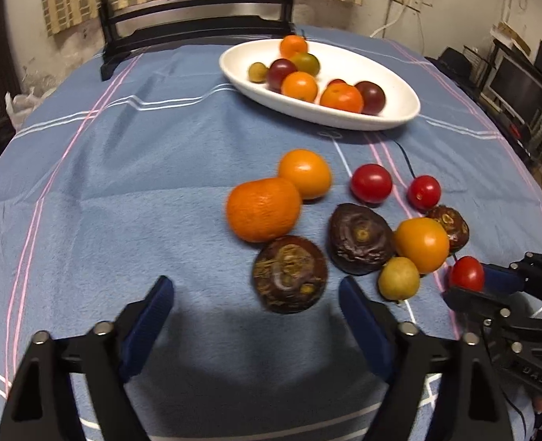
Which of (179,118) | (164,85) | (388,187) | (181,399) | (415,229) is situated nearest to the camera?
(181,399)

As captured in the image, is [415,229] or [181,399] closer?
[181,399]

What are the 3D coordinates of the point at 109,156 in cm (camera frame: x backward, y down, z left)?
(-17.9, -5.8, 14.6)

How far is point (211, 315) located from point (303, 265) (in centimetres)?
5.6

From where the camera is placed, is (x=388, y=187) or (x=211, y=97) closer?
(x=388, y=187)

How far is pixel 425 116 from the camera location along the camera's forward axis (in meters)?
0.285

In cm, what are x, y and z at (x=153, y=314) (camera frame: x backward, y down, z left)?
(-8.4, 3.8, 4.7)

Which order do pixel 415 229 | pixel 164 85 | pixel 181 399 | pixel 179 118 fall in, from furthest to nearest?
pixel 164 85
pixel 179 118
pixel 415 229
pixel 181 399

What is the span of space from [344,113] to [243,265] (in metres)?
0.143

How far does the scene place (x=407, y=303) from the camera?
0.132 metres

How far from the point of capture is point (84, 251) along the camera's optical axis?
0.130 metres

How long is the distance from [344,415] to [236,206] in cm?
13.1

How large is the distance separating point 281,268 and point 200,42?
46.4 centimetres

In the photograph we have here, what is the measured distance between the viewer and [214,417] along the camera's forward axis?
9.0 cm

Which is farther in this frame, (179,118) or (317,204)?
(179,118)

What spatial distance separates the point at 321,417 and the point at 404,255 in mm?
106

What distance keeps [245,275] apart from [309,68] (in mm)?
255

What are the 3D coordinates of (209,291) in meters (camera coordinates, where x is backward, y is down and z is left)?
(-0.128, 0.040, 0.034)

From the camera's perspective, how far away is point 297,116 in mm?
203

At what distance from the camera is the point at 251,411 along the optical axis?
9.4 cm

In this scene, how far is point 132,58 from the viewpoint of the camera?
32.5cm

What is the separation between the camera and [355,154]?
20.6 centimetres

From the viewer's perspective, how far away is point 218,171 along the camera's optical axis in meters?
0.178
